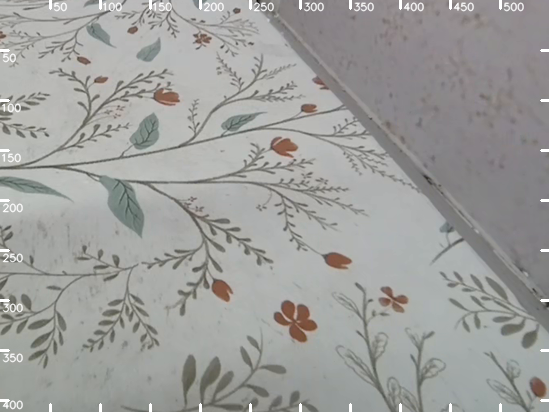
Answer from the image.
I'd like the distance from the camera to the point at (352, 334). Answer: 9.4 inches.
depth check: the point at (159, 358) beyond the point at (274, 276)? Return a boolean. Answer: False
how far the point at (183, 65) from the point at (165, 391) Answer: 8.3 inches.
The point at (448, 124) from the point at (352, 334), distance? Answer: 7.2 inches.
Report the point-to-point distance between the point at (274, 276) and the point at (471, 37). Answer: 7.6 inches.
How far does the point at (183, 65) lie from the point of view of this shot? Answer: 13.7 inches.
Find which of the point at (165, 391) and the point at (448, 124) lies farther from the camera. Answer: The point at (448, 124).
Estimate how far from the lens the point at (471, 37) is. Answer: 13.8 inches.
